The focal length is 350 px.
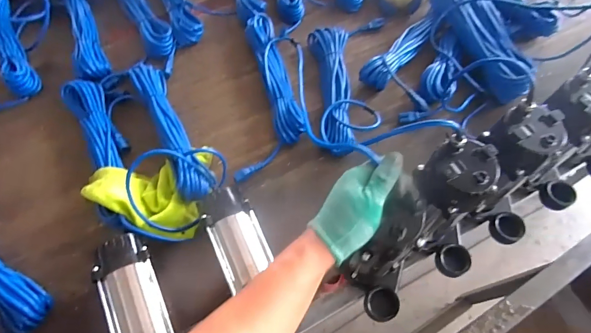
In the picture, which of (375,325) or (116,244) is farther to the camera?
(375,325)

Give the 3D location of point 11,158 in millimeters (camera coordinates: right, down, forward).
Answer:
(-586, -14, 766)

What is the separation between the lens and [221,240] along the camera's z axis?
58.2cm

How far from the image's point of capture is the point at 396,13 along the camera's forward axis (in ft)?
3.097

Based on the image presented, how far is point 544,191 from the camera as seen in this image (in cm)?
66.5

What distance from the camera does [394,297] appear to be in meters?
0.571

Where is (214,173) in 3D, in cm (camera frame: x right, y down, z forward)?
(-16.1, 1.5, 72.2)

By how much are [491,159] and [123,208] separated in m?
0.591

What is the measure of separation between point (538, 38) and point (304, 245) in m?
0.919

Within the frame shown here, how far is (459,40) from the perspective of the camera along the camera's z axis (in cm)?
83.6

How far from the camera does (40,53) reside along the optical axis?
2.840 feet

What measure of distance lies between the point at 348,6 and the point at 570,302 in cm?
91.3

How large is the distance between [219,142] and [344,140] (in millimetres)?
264

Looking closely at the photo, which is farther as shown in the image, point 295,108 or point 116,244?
point 295,108

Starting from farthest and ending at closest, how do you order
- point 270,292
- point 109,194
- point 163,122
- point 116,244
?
point 163,122 → point 109,194 → point 116,244 → point 270,292

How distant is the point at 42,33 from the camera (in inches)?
34.76

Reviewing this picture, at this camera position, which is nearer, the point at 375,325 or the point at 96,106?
the point at 96,106

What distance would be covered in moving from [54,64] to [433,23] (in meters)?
0.904

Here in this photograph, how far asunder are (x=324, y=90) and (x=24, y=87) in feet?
2.128

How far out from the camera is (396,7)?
0.943 meters

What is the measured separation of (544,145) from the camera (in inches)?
18.94

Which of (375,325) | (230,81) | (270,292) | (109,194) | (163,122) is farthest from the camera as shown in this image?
(375,325)

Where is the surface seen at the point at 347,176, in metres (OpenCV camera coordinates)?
(0.060, 0.012, 0.401)
